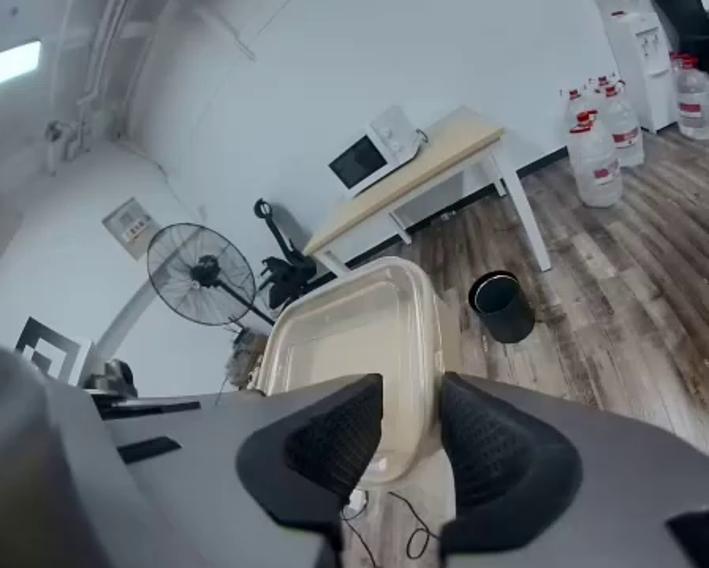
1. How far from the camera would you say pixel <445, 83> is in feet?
about 4.3 feet
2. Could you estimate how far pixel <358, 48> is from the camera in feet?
about 4.3 feet
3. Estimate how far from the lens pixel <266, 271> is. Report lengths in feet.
about 8.9 feet
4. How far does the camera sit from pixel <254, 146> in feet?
about 6.9 feet
